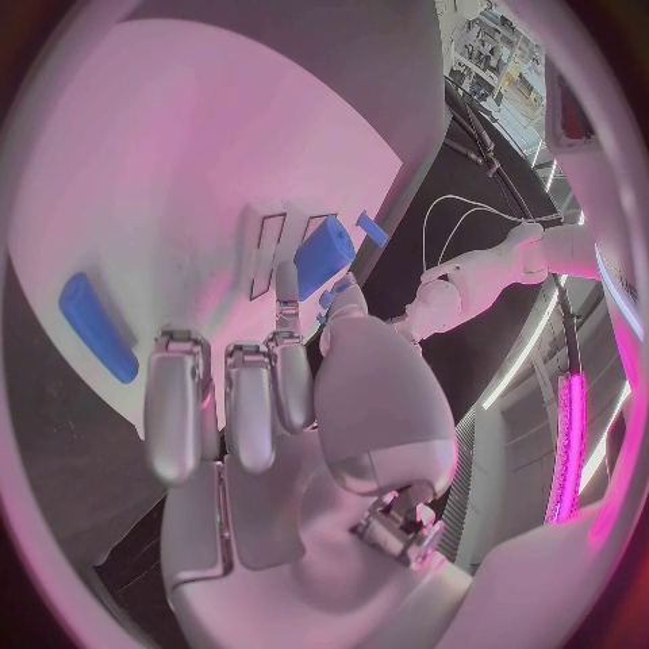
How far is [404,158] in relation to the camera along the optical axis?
0.781ft

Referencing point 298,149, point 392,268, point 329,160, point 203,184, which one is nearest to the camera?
point 203,184

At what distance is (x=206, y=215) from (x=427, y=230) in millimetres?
733

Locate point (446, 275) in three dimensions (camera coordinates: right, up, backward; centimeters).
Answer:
(26.9, 8.1, -32.1)

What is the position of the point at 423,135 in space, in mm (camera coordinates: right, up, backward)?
(199, 284, -239)

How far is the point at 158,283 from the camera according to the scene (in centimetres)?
6.7

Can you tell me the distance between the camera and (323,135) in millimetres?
93

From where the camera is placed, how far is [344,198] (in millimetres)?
163

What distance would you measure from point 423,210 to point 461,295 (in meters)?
0.410

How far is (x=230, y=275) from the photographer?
4.28 inches

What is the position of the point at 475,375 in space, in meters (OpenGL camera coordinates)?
(0.908, -0.241, -0.806)

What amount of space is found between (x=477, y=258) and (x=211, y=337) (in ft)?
1.512

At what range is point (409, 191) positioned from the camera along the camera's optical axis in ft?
1.433

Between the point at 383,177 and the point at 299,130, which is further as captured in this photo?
the point at 383,177

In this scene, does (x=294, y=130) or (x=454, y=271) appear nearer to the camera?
(x=294, y=130)

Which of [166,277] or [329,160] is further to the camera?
[329,160]

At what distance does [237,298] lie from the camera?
12.8 cm

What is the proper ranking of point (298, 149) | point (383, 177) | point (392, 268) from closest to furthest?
point (298, 149) < point (383, 177) < point (392, 268)

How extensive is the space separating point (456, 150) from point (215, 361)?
84.6 cm

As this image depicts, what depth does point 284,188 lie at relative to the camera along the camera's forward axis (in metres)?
0.099

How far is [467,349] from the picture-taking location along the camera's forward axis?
0.802 meters

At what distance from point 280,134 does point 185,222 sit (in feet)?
0.188
